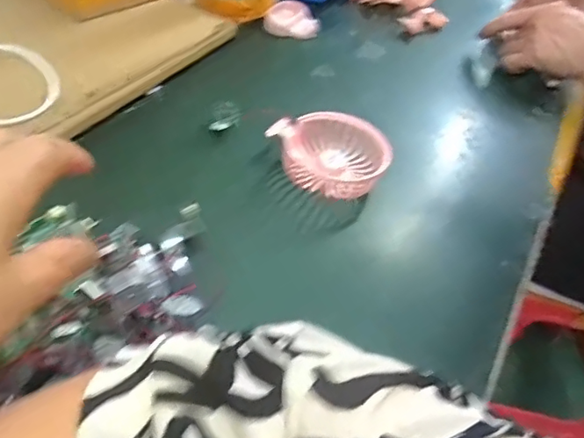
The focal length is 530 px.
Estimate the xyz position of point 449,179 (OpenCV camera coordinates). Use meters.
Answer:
(0.217, -0.058, 0.781)

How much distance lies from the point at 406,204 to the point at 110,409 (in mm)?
676

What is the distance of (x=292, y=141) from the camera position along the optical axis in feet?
1.567

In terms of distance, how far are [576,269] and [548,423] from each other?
0.261 m

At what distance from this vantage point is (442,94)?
747 millimetres

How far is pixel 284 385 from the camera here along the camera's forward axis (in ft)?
0.696

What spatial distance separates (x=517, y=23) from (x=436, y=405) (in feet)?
1.743

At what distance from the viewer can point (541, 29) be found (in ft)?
1.989

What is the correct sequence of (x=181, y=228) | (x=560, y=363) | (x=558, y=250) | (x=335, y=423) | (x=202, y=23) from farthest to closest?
(x=560, y=363)
(x=558, y=250)
(x=202, y=23)
(x=181, y=228)
(x=335, y=423)

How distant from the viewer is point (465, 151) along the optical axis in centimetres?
75.3

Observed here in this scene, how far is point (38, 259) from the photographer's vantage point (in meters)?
0.192

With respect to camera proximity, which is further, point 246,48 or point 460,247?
point 460,247

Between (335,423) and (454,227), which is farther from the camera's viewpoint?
(454,227)

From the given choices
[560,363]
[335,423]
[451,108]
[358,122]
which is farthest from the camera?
[560,363]

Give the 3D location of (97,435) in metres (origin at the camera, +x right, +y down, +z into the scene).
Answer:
(-0.070, 0.077, 0.189)

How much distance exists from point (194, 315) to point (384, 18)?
56.2 centimetres

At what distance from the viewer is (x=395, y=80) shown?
773mm

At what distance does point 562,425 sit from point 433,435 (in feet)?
2.899

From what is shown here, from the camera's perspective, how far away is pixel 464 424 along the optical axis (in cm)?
20.8

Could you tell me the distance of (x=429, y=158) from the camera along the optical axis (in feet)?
2.586

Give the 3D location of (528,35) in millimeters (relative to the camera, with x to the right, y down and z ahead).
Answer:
(260, -206, 617)

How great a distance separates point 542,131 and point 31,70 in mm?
578

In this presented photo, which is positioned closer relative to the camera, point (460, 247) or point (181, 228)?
point (181, 228)
